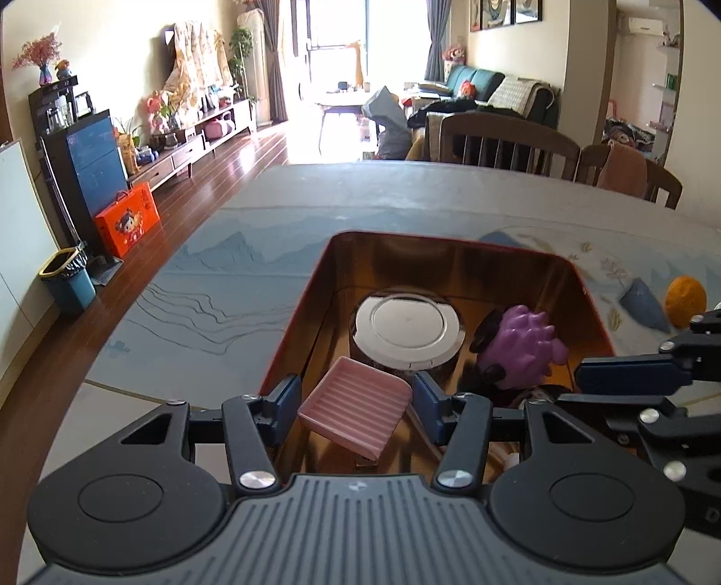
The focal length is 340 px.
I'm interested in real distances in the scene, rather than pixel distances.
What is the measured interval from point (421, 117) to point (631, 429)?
2418 millimetres

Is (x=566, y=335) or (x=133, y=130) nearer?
(x=566, y=335)

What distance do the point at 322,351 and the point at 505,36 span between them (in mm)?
3352

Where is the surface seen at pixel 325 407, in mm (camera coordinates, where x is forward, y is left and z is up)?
(150, 14, -50)

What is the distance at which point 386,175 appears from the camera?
0.498 metres

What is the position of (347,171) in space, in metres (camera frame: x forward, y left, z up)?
(0.515, 0.015, 0.205)

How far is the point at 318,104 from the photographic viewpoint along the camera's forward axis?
287.1 centimetres

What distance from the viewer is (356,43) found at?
357.4cm

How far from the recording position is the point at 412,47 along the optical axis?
3616 millimetres

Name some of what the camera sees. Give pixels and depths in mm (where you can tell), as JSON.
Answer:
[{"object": "purple spiky toy", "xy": [525, 347], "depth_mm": 175}, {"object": "orange", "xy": [685, 297]}, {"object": "red tin box", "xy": [451, 245], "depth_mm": 236}, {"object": "pink ribbed soap dish", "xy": [354, 407], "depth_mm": 150}, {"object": "round silver lid", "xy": [408, 326], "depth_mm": 214}]

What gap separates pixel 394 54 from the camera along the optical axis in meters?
3.721

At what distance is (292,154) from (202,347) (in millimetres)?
3242

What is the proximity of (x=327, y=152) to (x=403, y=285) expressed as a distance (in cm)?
311.7

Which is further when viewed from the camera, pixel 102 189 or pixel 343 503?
pixel 102 189

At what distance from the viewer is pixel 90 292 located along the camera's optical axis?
1.388 metres

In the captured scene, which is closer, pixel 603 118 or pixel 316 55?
pixel 603 118

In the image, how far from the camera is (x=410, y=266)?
25.3cm

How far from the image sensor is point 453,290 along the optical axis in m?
0.262
